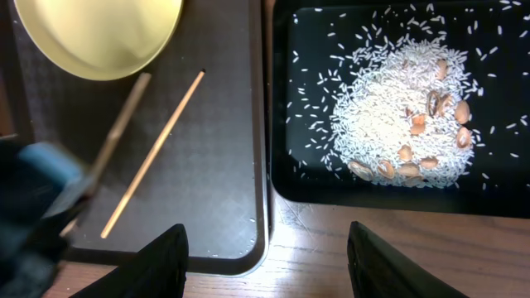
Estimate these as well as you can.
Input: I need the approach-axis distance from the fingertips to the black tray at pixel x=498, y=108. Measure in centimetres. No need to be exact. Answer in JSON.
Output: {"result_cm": 16}
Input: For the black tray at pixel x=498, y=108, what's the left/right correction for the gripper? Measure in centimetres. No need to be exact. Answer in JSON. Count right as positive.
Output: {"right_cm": 21}
